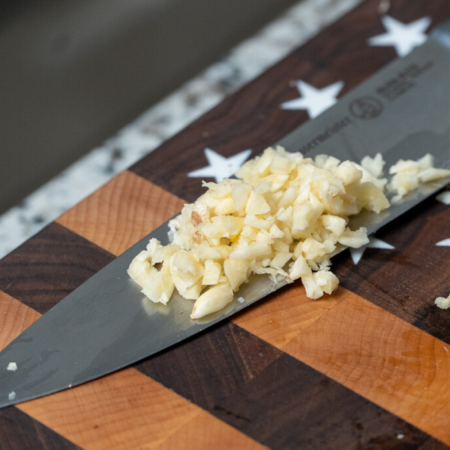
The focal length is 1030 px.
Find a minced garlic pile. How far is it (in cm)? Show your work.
Location: (261, 228)
Edge pixels: (138, 282), (383, 179)
Size in pixels = sqrt((383 - 138)**2 + (282 - 179)**2) = 266 px
Actual size ~ 7.4 cm
Depth = focal length * actual size / size in pixels = 1030 * 7.4 / 266 = 28.7 cm
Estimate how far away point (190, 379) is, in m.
0.271
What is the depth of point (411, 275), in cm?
29.3
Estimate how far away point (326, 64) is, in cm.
35.9
